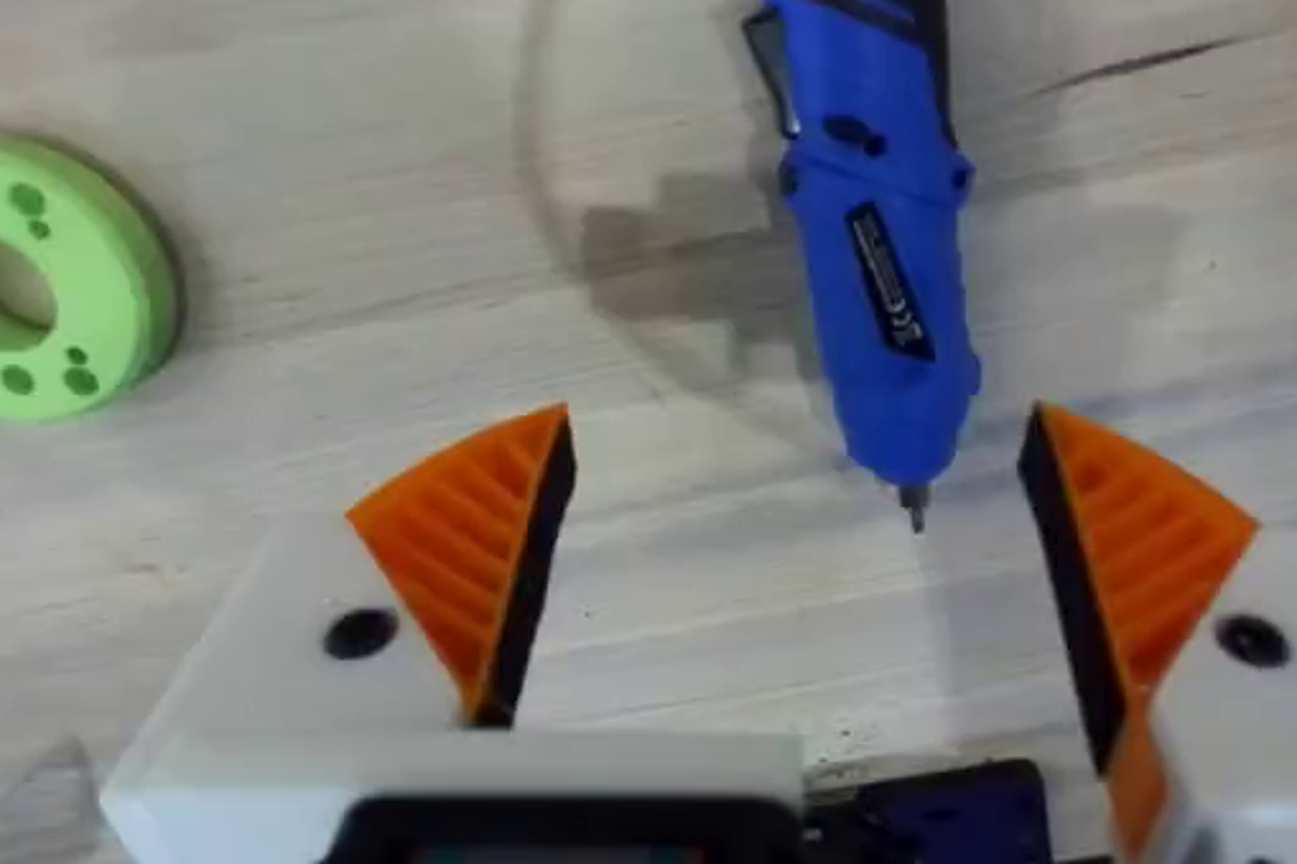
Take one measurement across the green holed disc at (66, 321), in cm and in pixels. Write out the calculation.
Actual span ≈ 8.2 cm
Edge pixels: (66, 156), (66, 416)
Apparent span = 416 − 156 = 260 px
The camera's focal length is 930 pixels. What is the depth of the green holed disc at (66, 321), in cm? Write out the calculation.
Distance = focal length × actual span / apparent span = 930 × 8.2 / 260 = 29.3 cm
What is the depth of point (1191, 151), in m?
0.297
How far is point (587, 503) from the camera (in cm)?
34.1
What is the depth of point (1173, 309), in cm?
31.9
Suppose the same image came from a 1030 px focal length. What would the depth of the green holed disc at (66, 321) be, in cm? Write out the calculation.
Distance = focal length × actual span / apparent span = 1030 × 8.2 / 260 = 32.5 cm
